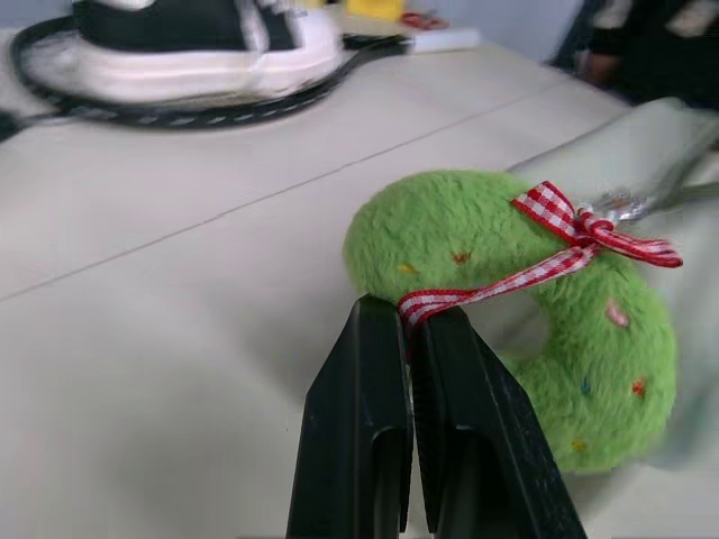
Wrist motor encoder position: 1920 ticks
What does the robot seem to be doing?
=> Picking up a plush toy by its ribbon
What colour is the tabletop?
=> The tabletop is white or off-white.
So how far away from us is the plush keychain at (507,281) in this picture?
=> roughly 8.9 centimetres
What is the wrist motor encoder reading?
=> The wrist motor encoder reads 1920 ticks.
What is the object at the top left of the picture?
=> It is a dark shoe with a white sole.
Which of the two, the spot at pixel (427,508) or the spot at pixel (537,188), is further from the camera?
=> the spot at pixel (537,188)
